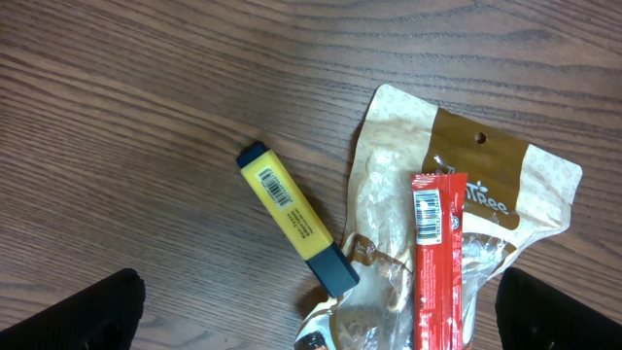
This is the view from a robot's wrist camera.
Operator: How long would the yellow highlighter at pixel [264, 173] be if I held it up to a ruler, in mm?
Robot: That's around 117 mm.
Operator: Edge to edge, how wide is the yellow highlighter at pixel [264, 173], in mm?
Robot: The yellow highlighter at pixel [264, 173]: about 24 mm.
Operator: Depth to the yellow highlighter at pixel [264, 173], please. Give it in mm.
Robot: Its depth is about 204 mm.
